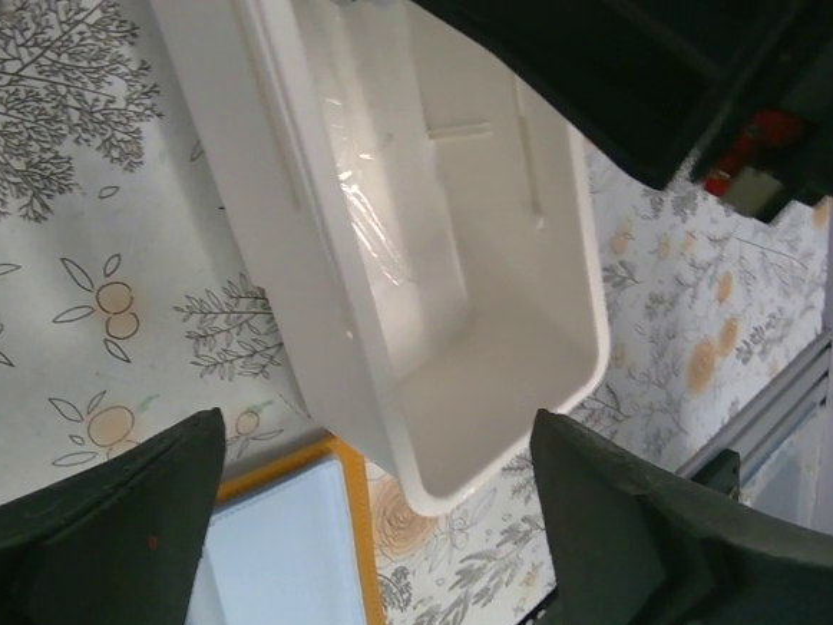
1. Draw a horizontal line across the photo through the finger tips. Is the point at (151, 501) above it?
No.
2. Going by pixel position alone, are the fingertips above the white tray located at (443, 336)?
No.
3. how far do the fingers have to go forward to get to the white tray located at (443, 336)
80 mm more.
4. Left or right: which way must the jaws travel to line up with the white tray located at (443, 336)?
Pretty sure it's right.
